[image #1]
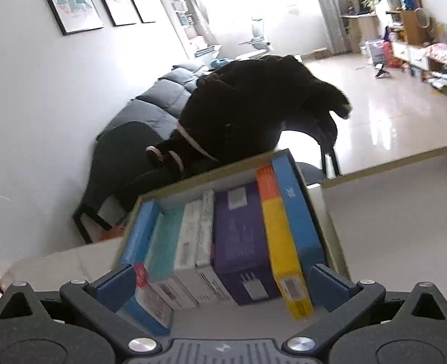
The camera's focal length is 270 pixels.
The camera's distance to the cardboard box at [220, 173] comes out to 0.38 m.
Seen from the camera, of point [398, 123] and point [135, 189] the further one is point [398, 123].
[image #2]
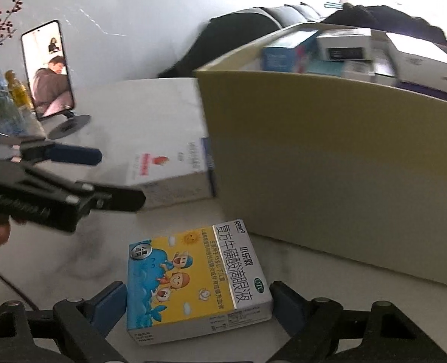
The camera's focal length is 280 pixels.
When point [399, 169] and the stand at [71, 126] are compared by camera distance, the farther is the stand at [71, 126].
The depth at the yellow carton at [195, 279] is 0.13 m.
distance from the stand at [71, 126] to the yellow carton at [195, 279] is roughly 0.43 m
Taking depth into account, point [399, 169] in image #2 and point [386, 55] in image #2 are 0.26 m apart.
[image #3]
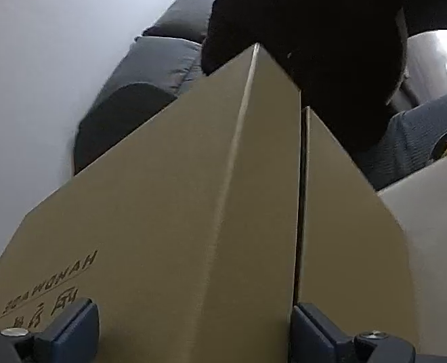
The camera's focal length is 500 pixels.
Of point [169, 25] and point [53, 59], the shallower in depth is point [53, 59].
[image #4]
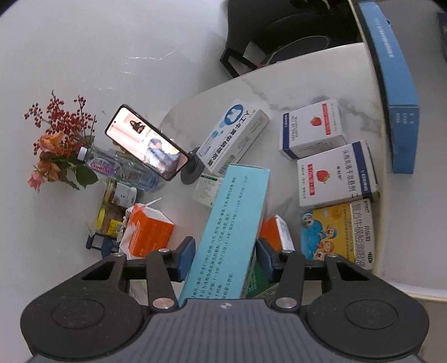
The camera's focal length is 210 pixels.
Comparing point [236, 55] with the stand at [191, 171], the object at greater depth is point [236, 55].
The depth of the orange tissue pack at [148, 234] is 0.39 m.
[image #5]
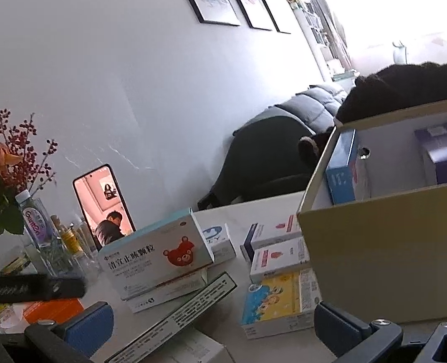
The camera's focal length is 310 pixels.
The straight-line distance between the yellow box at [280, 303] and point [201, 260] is 0.15 m.
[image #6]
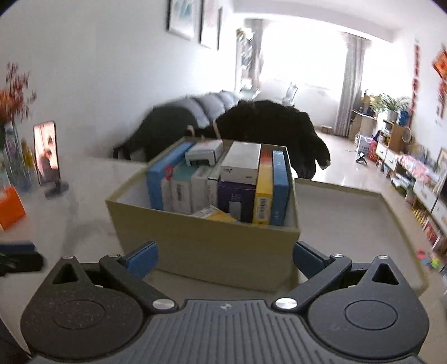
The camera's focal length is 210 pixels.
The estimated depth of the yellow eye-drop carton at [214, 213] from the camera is 0.34 m.
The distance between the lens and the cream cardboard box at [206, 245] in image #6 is 0.24 m.
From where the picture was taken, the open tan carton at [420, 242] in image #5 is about 0.18 m away.
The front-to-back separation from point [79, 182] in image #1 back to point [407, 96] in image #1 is 0.99 m.
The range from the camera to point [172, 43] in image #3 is 1.77 m.
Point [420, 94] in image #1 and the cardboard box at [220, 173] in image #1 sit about 2.77 m from each other.
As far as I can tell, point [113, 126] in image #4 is 0.32 m from the camera.
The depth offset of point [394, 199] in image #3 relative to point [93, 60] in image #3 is -1.30 m.
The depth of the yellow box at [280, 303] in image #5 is 0.27 m.
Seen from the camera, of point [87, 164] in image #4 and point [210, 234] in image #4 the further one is point [87, 164] in image #4.
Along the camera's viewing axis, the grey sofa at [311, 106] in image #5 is 2.17 m out.
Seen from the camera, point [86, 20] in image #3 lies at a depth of 1.73 m.
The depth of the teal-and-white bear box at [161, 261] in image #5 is 0.39 m.
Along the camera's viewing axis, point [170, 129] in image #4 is 0.61 m out.
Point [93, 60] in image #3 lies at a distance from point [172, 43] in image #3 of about 0.29 m.
